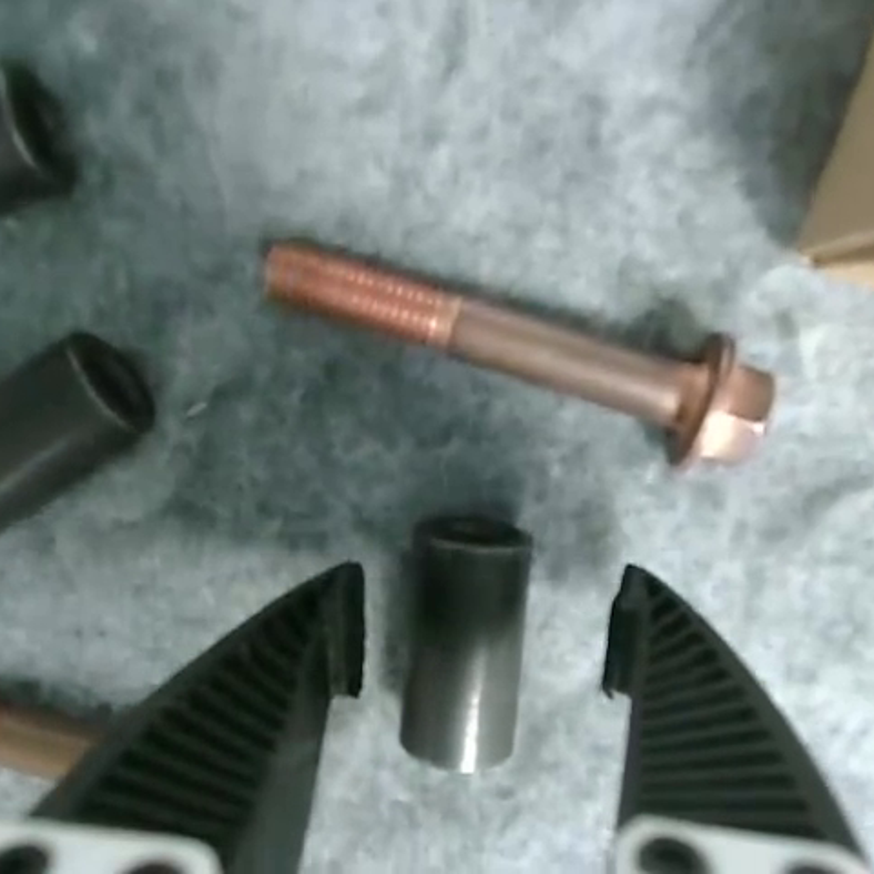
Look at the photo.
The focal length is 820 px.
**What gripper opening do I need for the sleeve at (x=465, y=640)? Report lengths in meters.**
0.016 m

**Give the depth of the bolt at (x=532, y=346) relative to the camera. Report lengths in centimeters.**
11.4 cm

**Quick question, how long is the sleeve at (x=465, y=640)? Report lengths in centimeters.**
3.6 cm

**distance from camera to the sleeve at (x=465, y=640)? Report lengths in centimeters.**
11.5 cm

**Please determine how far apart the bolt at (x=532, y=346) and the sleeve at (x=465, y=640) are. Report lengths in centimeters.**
4.2 cm

